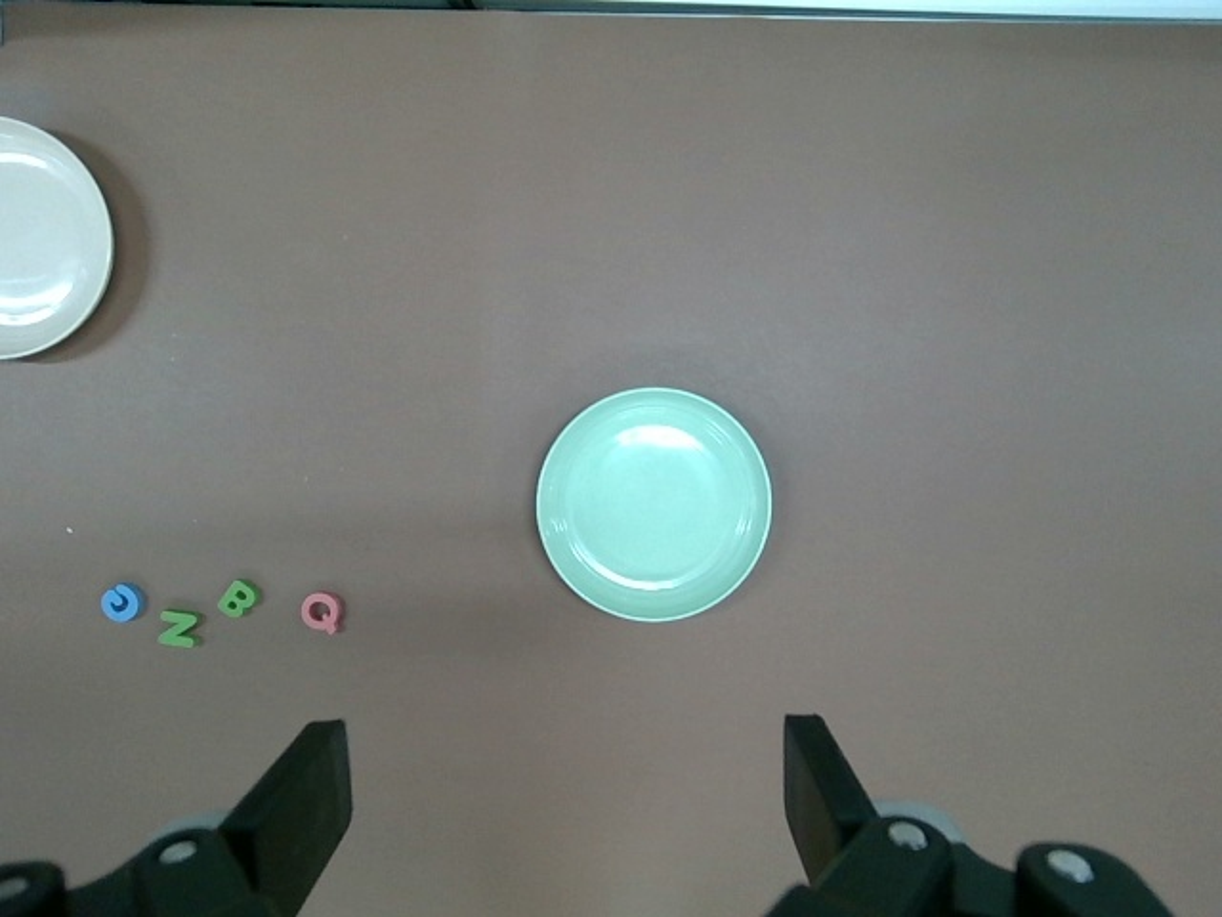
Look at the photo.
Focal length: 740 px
Operator: Let's figure out how wide the green plate is. Measure in mm.
Robot: 197 mm.
Operator: The green plate — depth? Measure in mm.
Robot: 642 mm.
